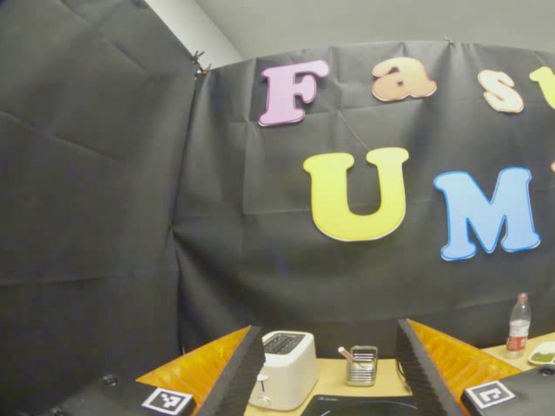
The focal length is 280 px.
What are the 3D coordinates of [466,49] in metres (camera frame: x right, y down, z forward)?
(0.873, -0.883, 0.897)

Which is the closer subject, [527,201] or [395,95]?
[527,201]

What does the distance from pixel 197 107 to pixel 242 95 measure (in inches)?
8.93

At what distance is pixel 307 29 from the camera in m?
2.329

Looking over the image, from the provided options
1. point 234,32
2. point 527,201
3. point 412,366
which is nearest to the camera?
point 412,366

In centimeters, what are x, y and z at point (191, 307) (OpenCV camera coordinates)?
(-33.7, 42.0, 96.0)

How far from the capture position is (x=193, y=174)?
108.8 centimetres

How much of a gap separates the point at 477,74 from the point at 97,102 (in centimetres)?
149.8

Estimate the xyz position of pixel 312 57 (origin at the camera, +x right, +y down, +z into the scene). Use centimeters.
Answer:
(14.1, -82.8, 116.1)

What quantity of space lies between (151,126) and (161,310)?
77.9 cm

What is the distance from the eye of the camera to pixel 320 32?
7.687 feet

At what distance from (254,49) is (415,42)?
7.654 ft

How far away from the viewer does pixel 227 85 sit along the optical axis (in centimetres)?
125.4

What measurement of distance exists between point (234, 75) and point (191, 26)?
1.430 metres

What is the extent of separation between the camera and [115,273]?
742mm

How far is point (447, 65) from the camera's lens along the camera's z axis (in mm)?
907

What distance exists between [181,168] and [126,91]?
43.6cm

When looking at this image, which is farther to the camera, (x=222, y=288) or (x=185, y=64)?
(x=185, y=64)

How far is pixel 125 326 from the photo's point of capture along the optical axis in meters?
0.711

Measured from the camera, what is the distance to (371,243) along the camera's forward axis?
835 mm

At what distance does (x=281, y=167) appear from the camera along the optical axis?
1004 mm

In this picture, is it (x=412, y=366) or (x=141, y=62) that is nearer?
(x=412, y=366)

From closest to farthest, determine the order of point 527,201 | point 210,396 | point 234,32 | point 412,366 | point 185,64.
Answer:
point 210,396 → point 412,366 → point 527,201 → point 185,64 → point 234,32
